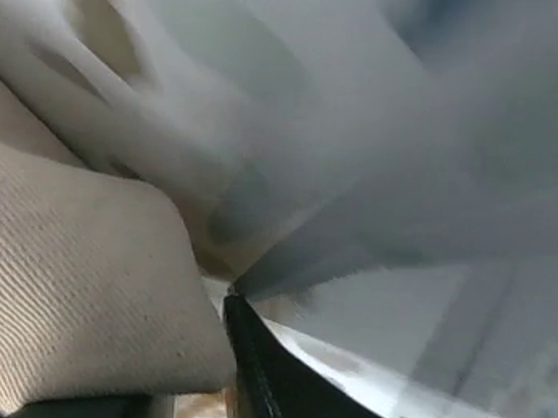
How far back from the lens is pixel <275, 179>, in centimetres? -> About 8.4 cm from the camera.
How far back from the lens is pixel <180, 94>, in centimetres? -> About 7.8 cm from the camera.
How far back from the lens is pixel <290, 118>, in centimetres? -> About 6.9 cm from the camera.
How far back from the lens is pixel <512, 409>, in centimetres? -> About 10.7 cm from the camera.
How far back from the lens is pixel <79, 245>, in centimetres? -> About 8.5 cm from the camera.
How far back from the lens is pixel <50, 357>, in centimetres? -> About 8.2 cm from the camera.
